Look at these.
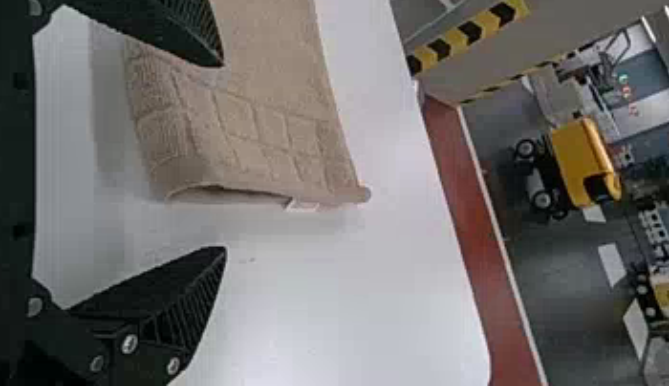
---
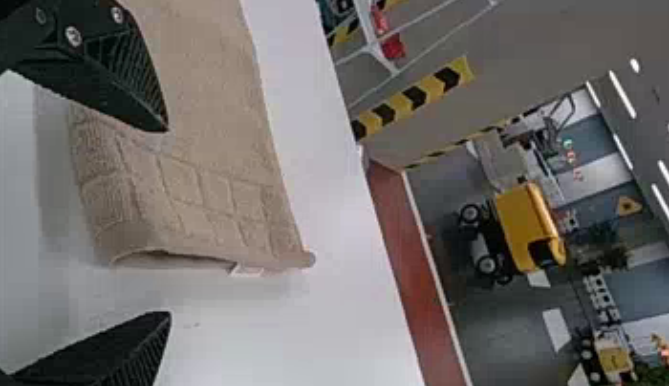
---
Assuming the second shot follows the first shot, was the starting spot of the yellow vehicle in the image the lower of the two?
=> no
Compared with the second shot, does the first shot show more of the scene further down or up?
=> down
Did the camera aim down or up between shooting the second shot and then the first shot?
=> down
